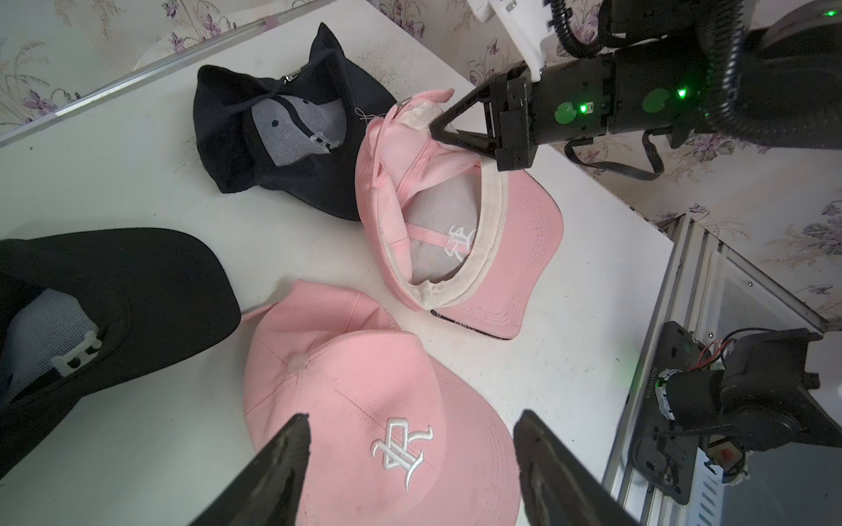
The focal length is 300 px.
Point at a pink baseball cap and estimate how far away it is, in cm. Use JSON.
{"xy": [413, 461], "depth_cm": 23.6}
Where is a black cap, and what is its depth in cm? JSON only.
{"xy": [229, 115], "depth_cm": 29.7}
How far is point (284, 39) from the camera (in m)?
0.466
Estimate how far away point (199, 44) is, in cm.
44.0
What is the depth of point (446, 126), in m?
0.289
